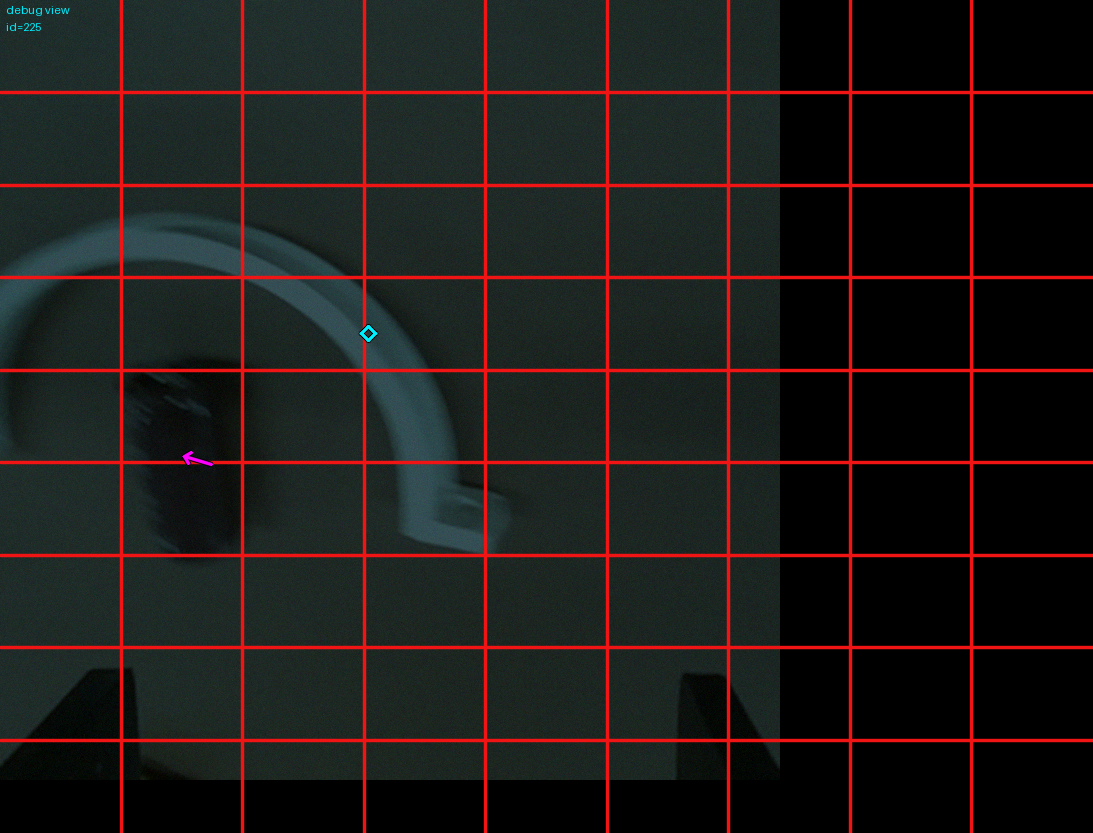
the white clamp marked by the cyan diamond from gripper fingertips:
13 cm
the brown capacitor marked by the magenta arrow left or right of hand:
Left
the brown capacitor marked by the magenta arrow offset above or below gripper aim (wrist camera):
Up: 3 cm
